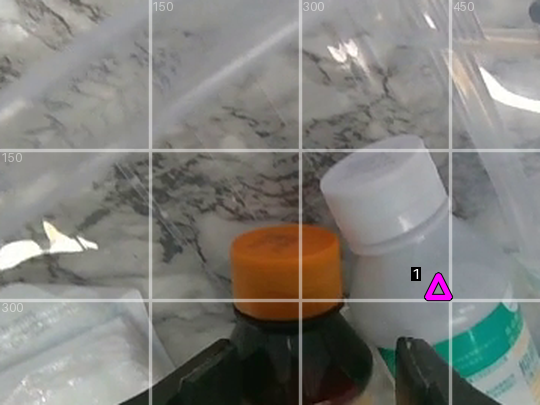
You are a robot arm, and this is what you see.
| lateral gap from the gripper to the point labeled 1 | right 0.030 m |
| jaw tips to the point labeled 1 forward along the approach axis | 0.011 m |
